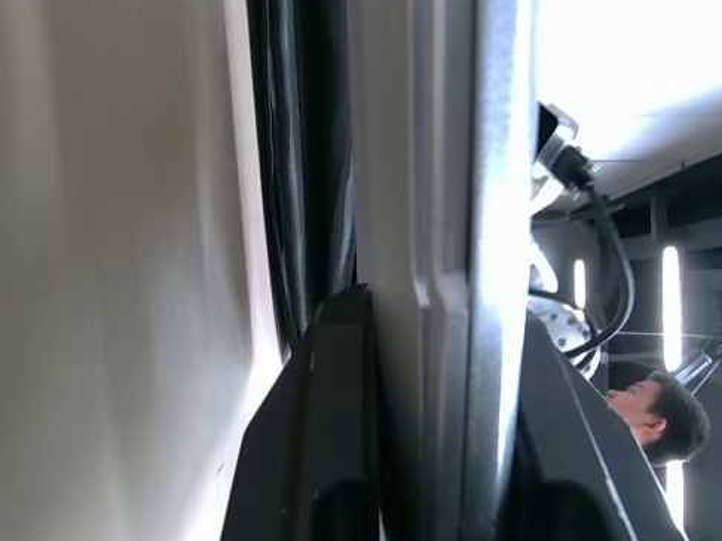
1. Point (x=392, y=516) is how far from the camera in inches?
2.9 inches.
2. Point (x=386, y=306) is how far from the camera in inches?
2.7 inches.
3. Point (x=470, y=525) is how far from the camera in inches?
2.5 inches.
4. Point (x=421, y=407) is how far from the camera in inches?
2.4 inches.
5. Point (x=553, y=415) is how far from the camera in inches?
2.6 inches.
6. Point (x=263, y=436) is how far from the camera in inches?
2.6 inches.
